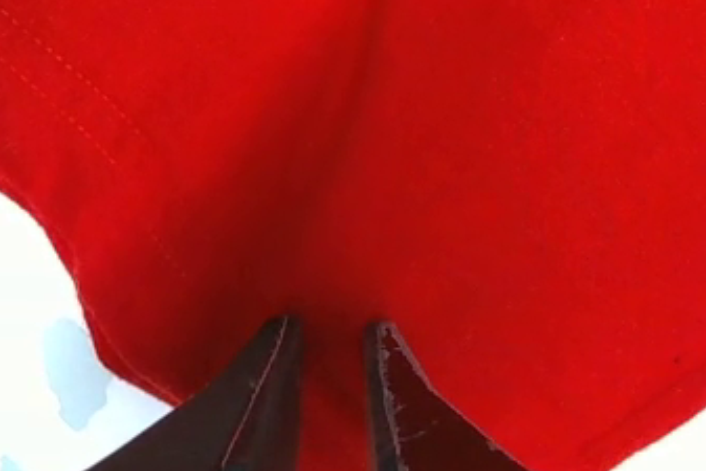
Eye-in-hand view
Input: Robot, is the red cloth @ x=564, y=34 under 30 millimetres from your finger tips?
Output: Nope.
